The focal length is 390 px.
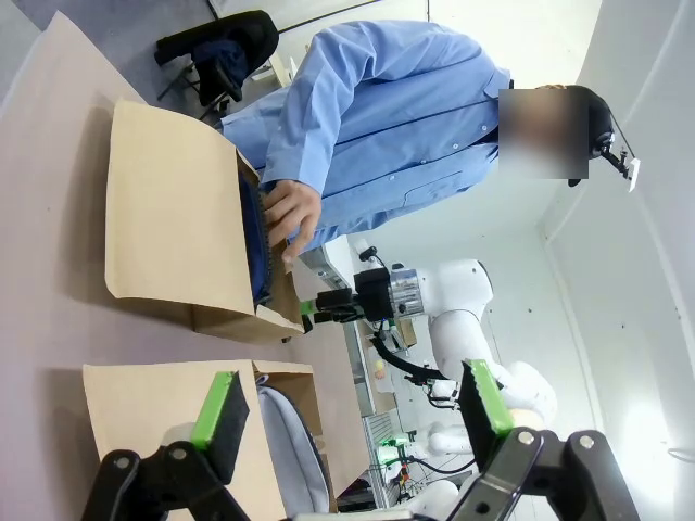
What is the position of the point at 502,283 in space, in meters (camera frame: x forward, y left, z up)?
(4.119, -1.705, -0.193)

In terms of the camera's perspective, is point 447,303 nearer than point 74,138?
No

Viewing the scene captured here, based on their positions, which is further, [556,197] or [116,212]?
[556,197]

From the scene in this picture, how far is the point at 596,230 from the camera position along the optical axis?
3227 millimetres

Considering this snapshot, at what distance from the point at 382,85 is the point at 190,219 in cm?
50.4

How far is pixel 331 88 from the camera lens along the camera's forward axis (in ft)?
1.99

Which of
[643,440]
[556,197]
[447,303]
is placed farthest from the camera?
[556,197]

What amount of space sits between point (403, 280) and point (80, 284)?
1.738ft

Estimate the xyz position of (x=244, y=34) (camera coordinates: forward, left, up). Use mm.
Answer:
(1797, 544, 1234)

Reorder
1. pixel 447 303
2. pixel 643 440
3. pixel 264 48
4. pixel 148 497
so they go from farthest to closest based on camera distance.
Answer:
pixel 643 440 > pixel 264 48 > pixel 447 303 > pixel 148 497

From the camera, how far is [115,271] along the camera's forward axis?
28.5cm

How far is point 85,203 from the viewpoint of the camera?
30.8cm

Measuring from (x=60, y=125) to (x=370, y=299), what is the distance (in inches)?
21.60

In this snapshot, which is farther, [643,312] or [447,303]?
[643,312]

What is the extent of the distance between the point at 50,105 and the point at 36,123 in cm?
2.9

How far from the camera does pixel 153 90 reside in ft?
5.43

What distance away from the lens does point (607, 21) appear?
7.131ft

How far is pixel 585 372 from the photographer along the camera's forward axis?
3521 millimetres

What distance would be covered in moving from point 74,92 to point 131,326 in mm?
246

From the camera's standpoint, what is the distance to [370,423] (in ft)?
6.71

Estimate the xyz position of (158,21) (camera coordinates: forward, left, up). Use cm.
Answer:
(175.0, 107.4, 139.2)

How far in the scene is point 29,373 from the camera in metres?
0.21

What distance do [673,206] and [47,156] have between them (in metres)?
3.19
